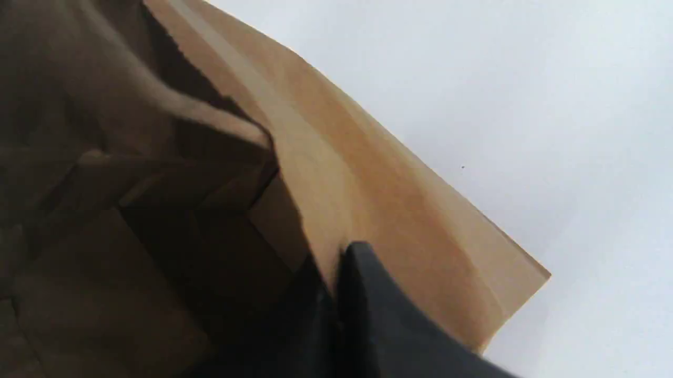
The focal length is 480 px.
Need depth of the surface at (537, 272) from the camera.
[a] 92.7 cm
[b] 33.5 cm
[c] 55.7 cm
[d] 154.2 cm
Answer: b
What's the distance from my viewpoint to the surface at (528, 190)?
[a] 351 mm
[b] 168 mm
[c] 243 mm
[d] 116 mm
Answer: a
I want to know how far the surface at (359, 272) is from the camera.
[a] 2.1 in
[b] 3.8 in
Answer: b
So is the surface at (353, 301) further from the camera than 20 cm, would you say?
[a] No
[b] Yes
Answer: a
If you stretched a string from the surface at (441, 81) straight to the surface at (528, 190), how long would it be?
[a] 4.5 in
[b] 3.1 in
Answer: a
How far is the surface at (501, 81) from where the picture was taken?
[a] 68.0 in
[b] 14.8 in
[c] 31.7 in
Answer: b
